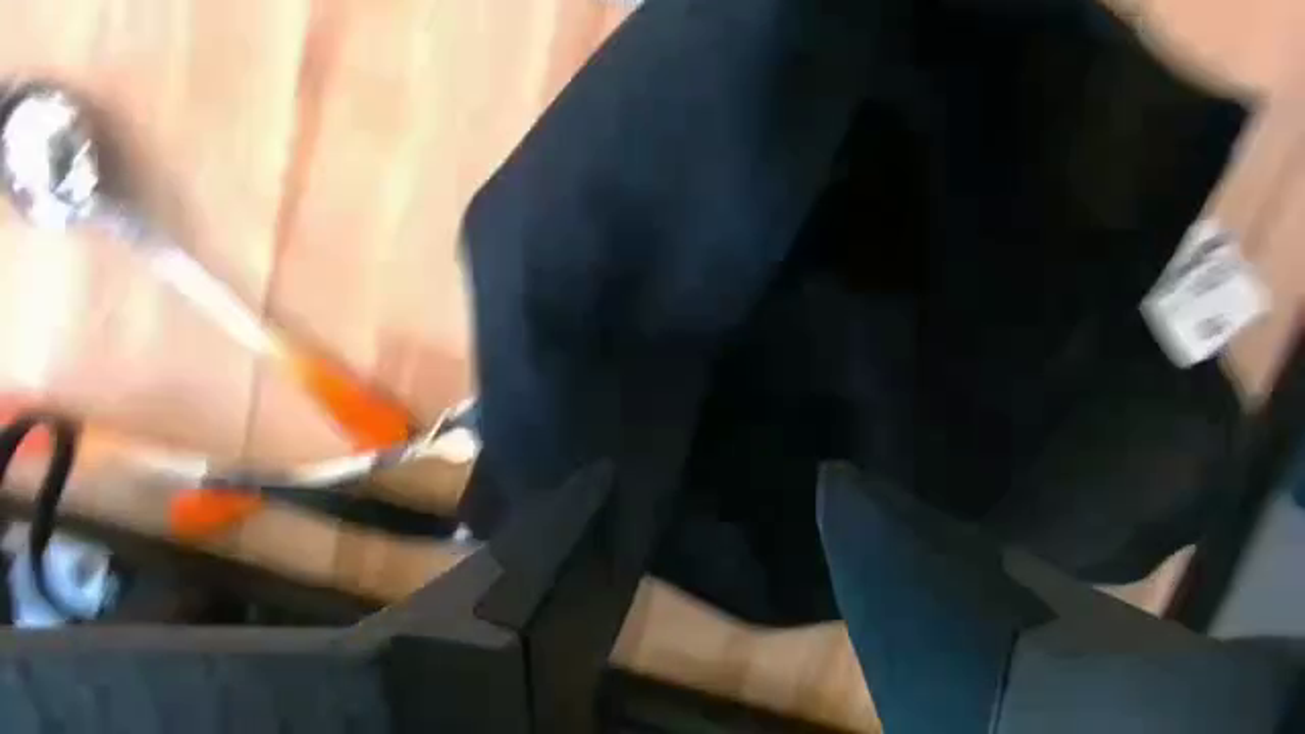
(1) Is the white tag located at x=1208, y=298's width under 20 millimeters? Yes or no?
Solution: No.
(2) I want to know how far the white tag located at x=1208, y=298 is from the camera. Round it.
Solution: 22 centimeters.
